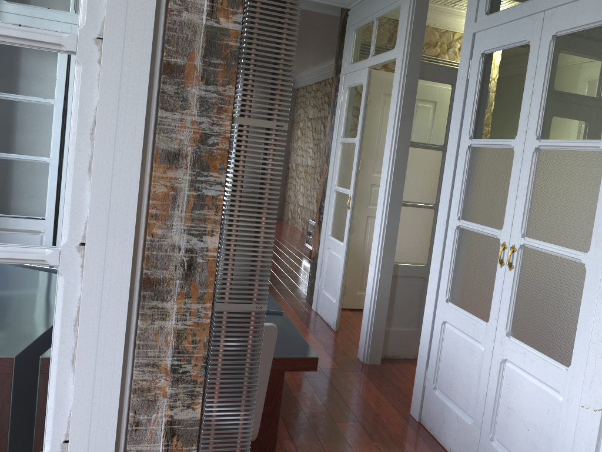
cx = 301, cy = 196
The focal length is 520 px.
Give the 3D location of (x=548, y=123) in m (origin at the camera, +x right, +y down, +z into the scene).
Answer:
(1.06, -0.31, 2.23)

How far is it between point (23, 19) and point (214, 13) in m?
0.37

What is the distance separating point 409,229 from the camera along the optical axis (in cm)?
382

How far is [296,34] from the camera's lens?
1.10m

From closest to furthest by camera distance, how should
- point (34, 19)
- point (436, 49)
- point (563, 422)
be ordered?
1. point (34, 19)
2. point (563, 422)
3. point (436, 49)

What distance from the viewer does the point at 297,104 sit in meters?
10.9

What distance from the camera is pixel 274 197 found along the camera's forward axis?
112 centimetres

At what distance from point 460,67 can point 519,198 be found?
90 cm

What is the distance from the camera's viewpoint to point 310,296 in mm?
5086

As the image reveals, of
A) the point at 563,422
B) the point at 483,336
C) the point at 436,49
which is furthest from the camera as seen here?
the point at 436,49

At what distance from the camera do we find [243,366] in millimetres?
1147

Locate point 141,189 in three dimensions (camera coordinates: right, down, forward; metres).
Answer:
(-0.34, -0.01, 1.09)

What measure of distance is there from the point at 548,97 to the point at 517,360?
3.76 ft

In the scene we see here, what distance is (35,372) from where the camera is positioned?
109cm

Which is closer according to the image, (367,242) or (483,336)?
(483,336)

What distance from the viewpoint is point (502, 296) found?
2389mm

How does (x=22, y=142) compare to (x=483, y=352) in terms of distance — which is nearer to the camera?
(x=22, y=142)

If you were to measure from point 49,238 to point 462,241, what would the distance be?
218 cm

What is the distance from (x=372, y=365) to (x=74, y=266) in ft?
9.86

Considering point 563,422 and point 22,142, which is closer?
point 22,142

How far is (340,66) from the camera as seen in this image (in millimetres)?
4841

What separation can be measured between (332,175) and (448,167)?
6.25 feet

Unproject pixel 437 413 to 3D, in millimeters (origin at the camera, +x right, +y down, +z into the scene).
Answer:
(733, 1166, 2805)
